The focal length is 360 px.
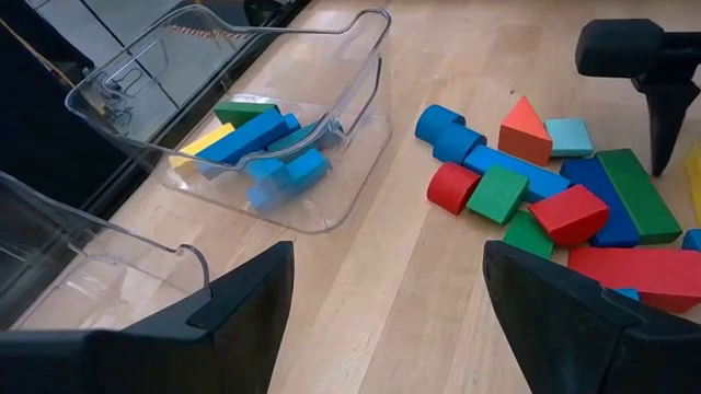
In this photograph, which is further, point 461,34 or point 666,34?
point 461,34

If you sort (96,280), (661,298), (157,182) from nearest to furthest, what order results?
(661,298) → (96,280) → (157,182)

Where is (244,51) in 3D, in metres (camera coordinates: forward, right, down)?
(0.471, -0.145, -0.199)

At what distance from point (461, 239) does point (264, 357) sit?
20.1cm

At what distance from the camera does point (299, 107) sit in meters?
0.40

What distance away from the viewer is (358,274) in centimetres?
25.8

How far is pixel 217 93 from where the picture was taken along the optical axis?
44.2cm

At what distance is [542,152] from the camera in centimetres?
27.2

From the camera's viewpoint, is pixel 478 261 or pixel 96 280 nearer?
pixel 478 261

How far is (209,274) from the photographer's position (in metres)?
0.28

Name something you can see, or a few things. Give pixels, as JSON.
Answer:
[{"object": "filled bin", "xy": [351, 143]}]

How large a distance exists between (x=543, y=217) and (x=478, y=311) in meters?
0.07

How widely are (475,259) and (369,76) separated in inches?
5.96

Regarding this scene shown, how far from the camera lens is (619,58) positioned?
0.21m

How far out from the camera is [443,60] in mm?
395

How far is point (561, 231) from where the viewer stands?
22.3 centimetres

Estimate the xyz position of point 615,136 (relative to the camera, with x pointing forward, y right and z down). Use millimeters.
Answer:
(287, 214, -53)

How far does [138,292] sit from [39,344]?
295mm
